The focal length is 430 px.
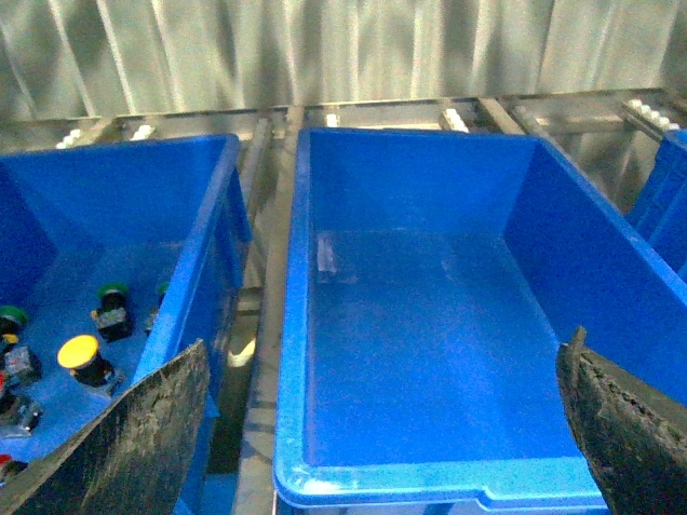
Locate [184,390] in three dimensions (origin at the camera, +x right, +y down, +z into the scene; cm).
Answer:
(-3.3, 2.7, 8.8)

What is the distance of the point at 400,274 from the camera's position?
63.0 centimetres

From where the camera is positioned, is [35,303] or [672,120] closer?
[35,303]

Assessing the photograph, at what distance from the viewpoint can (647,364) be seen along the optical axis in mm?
382

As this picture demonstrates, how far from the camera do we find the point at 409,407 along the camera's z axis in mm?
454

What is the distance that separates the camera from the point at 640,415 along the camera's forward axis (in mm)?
74

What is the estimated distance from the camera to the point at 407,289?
60.3cm

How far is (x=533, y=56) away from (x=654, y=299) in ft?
2.720

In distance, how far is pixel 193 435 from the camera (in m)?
0.095

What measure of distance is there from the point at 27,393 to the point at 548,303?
62.5 cm

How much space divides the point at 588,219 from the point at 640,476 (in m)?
0.469

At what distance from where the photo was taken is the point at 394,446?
0.417 metres

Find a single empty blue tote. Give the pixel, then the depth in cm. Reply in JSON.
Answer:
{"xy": [323, 472], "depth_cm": 22.7}

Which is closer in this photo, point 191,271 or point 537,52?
point 191,271

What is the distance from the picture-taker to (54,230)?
660 mm

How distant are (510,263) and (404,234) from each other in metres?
0.170

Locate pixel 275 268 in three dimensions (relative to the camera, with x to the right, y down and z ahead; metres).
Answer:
(-0.101, 0.016, 0.648)
